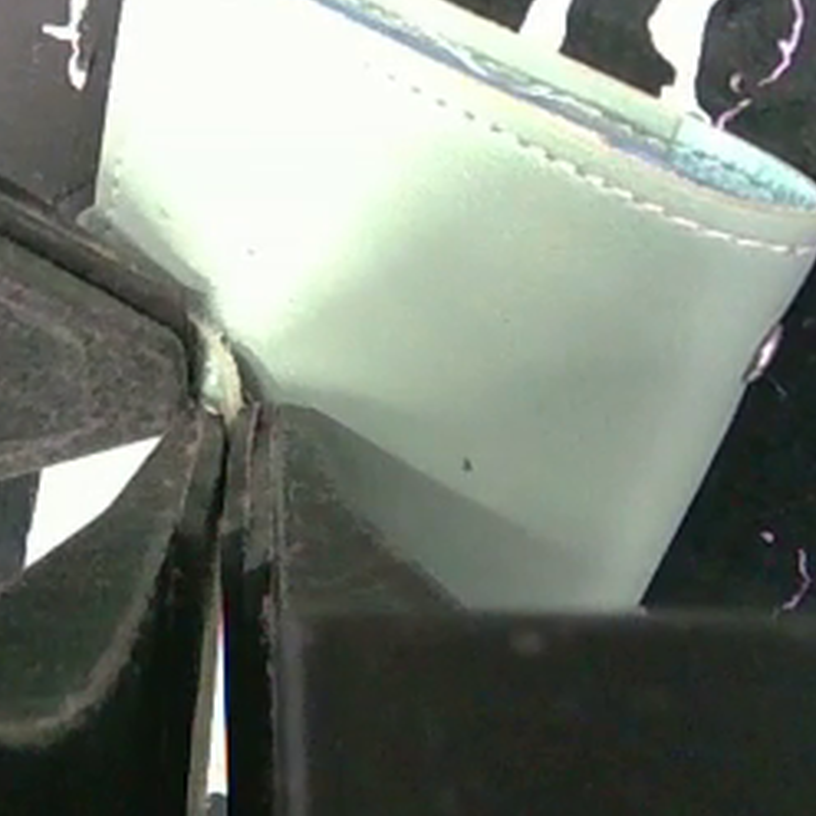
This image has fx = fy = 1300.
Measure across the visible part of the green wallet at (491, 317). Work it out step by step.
Physical span ≈ 7.5 cm
Edges: (107, 136), (726, 428)
Span in the image = sqrt((726 - 107)^2 + (428 - 136)^2) = 684 px
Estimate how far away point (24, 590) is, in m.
0.09
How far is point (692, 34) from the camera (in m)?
0.13
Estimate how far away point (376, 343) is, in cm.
13.8
